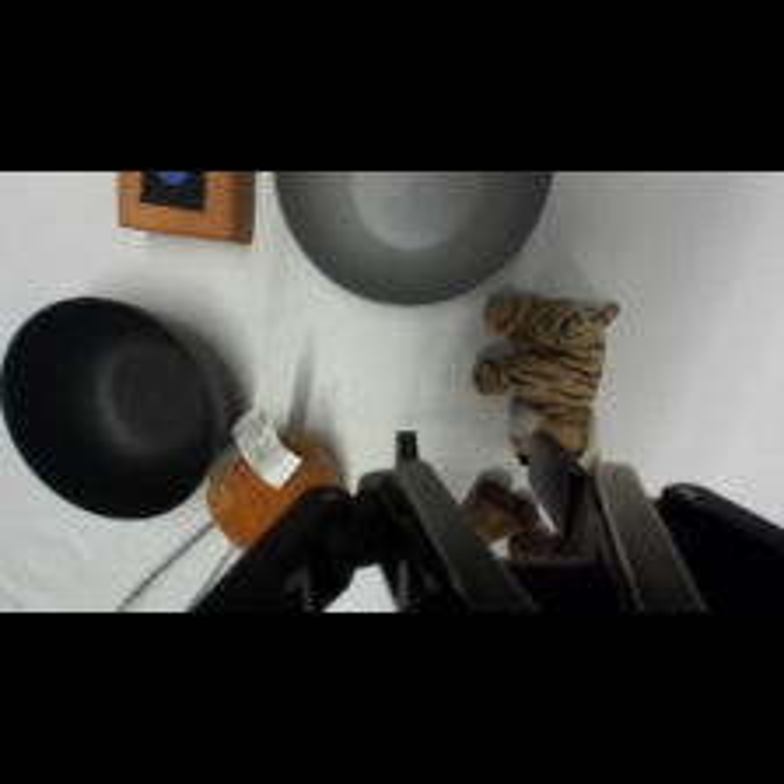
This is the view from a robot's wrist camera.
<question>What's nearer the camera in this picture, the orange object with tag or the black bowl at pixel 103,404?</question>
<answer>orange object with tag</answer>
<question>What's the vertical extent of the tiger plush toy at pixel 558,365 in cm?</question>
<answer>5.1</answer>
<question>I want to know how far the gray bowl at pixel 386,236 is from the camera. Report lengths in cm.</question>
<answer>32.7</answer>
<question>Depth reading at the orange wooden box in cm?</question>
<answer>30.5</answer>
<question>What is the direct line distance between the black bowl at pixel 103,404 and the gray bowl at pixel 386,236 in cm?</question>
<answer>29.3</answer>
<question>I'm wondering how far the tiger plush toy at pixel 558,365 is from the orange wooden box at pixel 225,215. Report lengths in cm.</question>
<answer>26.2</answer>
